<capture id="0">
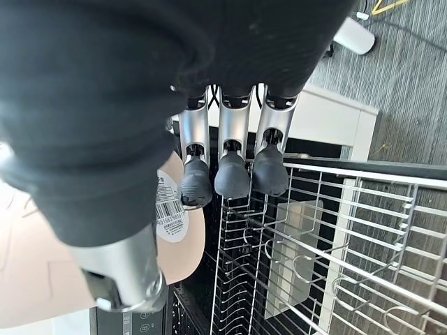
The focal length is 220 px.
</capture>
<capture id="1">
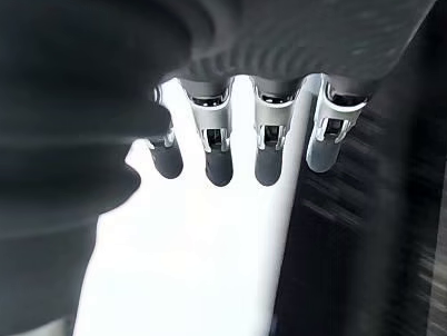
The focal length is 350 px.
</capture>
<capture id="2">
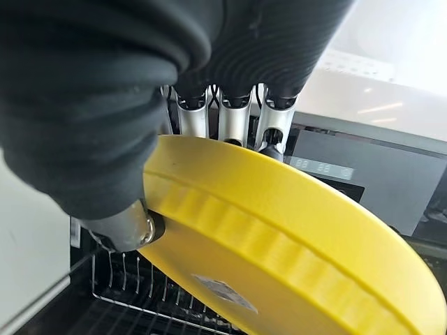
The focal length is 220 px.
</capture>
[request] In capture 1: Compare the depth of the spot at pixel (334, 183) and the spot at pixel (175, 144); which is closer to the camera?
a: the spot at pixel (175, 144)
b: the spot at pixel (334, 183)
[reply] a
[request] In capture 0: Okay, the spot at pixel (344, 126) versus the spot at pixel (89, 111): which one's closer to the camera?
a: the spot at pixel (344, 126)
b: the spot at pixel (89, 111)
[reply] b
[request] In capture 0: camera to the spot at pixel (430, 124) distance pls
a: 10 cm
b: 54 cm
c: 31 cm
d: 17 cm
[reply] b
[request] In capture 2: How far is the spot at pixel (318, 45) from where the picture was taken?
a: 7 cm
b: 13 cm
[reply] a
